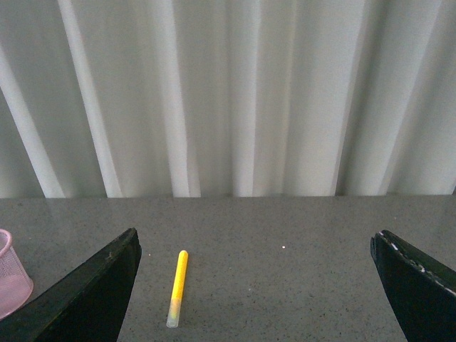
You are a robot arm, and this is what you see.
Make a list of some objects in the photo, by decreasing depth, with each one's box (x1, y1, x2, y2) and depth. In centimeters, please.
pink mesh cup: [0, 229, 33, 320], 40.7 cm
yellow marker: [167, 250, 188, 328], 37.9 cm

